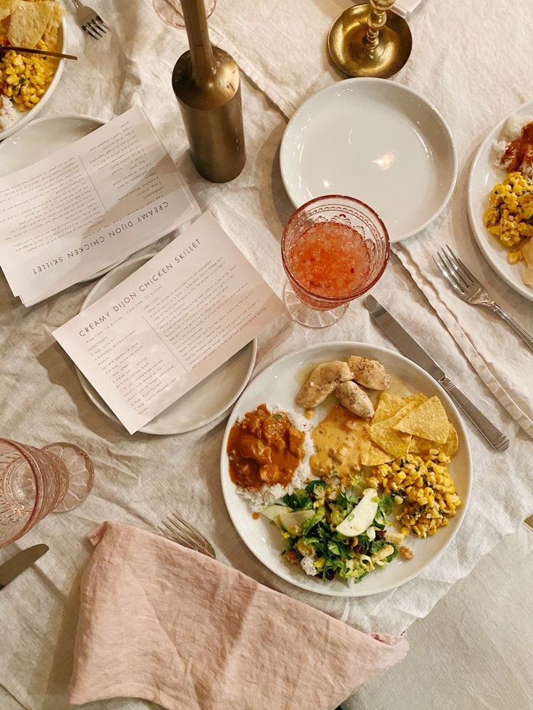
width of the salad greens with cranberry near 336,529 in scene (cm) = 14.1
true width of the recipe card near 170,323 (cm) = 13.3
the empty white plate near 195,397 est. width (cm) = 19.1
the silver dinner knife near 434,373 real-world length (cm) = 21.9
the white dinner plate near 283,396 est. width (cm) = 26.3
